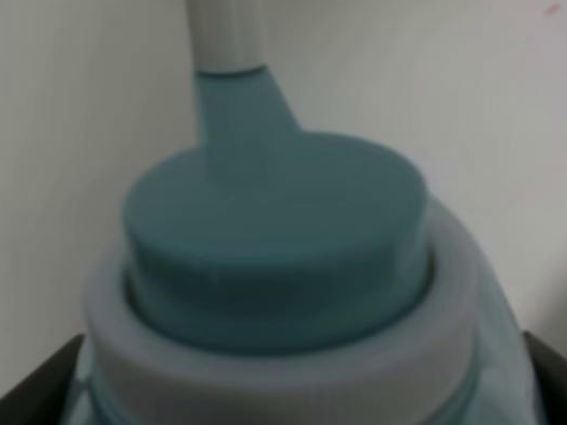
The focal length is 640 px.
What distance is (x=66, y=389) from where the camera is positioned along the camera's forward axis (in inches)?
4.40

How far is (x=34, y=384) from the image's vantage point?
0.325ft

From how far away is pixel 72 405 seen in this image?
11.5 centimetres

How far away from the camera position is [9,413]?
0.094 m

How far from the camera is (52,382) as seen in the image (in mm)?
107

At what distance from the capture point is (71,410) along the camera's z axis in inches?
4.50
